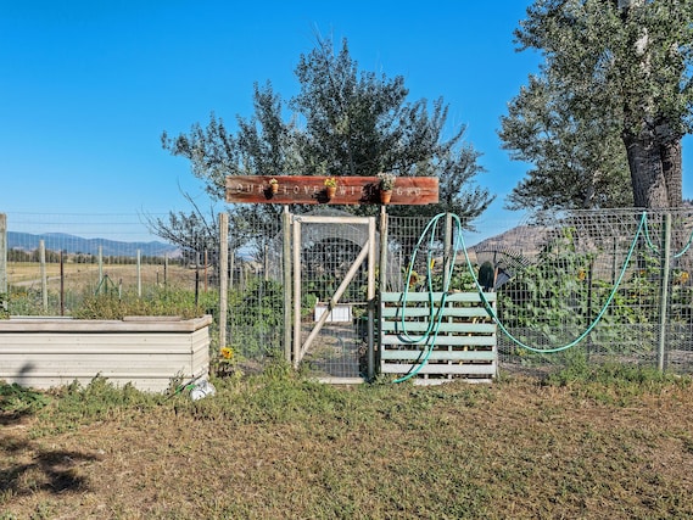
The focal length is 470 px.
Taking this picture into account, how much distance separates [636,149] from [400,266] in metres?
5.66

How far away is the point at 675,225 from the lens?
5.97 metres

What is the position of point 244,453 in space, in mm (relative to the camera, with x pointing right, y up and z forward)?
(-759, -1432, 3438)

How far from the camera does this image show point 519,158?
1818cm

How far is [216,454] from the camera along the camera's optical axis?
11.2 ft

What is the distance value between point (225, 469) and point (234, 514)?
583 millimetres

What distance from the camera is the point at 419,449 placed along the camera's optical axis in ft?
11.6

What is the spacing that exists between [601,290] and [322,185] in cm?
366

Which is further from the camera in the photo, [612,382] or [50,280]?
[50,280]

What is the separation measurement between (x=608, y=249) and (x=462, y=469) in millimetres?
4010

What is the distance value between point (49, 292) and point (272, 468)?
8.46 meters

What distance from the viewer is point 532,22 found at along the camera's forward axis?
11.0m

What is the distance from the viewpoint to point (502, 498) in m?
2.85

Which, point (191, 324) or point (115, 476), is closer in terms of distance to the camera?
point (115, 476)

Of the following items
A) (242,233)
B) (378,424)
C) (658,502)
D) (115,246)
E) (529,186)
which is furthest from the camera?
(529,186)

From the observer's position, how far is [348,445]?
360cm

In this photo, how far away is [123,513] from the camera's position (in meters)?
2.64

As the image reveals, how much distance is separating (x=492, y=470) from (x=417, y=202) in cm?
341

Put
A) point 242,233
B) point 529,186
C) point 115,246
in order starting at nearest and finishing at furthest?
point 242,233 → point 115,246 → point 529,186

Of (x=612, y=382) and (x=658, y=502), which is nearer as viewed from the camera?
(x=658, y=502)

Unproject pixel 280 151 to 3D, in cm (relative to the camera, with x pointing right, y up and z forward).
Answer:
(-170, 280, 1203)

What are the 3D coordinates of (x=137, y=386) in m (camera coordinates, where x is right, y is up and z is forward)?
(-2.12, -1.28, 4.66)

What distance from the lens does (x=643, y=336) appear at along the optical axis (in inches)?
229
